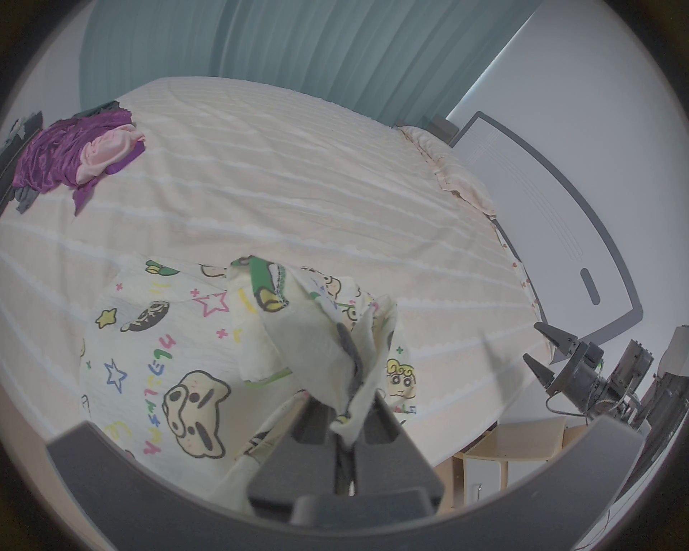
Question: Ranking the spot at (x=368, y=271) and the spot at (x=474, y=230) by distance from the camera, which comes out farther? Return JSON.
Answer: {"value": "spot at (x=474, y=230)"}

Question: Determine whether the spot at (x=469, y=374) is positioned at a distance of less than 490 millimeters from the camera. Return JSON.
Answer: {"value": true}

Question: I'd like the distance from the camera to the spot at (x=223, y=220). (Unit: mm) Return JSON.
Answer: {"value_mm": 215}

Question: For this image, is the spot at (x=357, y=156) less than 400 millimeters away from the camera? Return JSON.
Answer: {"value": false}

